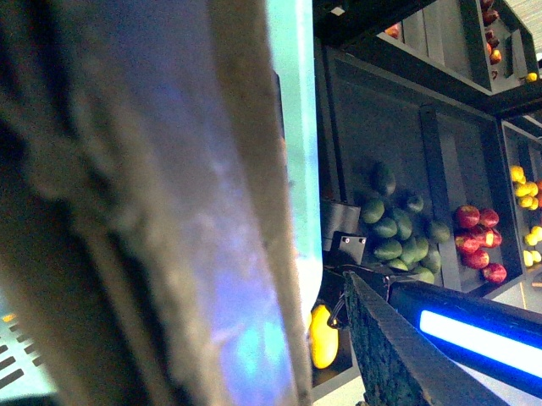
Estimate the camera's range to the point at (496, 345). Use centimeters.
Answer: 25.2cm
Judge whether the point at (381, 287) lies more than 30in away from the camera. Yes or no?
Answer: no
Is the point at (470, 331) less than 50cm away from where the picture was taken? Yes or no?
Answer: yes
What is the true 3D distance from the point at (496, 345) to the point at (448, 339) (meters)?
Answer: 0.034m
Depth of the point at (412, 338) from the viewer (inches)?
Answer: 2.8in
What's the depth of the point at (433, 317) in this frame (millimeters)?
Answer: 288mm
